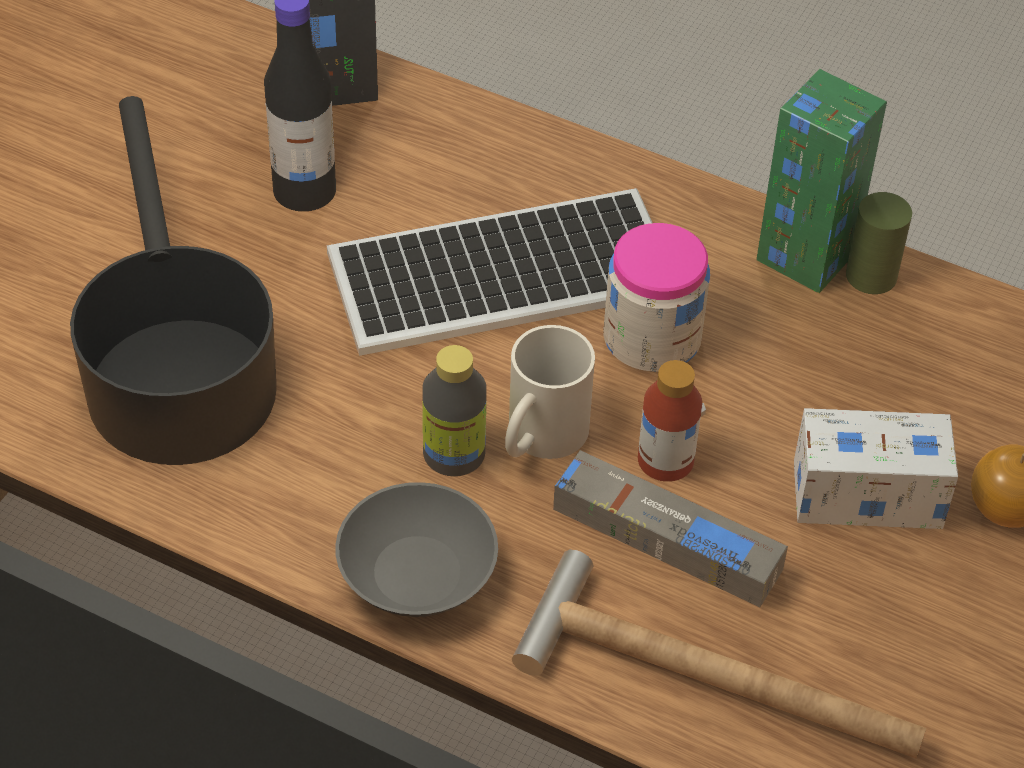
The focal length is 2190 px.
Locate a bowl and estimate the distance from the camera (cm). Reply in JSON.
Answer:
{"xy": [416, 549], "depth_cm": 181.1}

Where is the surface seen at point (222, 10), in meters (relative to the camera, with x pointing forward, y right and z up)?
(2.249, -0.297, 0.383)

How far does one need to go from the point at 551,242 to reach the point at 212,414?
0.381 meters

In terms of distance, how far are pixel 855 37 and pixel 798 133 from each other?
1559 millimetres

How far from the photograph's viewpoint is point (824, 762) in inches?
66.73

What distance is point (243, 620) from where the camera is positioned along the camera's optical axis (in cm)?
267.4

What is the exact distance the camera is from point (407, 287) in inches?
78.07

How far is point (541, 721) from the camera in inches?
67.54

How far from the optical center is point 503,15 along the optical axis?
3410 mm

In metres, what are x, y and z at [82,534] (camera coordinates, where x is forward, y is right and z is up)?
(2.751, -0.539, -0.189)

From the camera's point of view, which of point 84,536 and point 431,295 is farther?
point 84,536

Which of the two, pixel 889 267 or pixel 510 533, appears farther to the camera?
pixel 889 267

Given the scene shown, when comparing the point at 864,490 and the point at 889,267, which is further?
the point at 889,267

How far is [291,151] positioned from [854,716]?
732mm

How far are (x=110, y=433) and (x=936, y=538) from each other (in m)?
0.703

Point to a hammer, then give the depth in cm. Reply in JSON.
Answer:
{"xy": [694, 662], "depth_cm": 172.3}

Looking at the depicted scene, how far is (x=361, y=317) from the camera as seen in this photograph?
1.958m

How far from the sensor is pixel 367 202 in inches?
81.70

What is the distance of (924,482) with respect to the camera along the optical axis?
1794mm
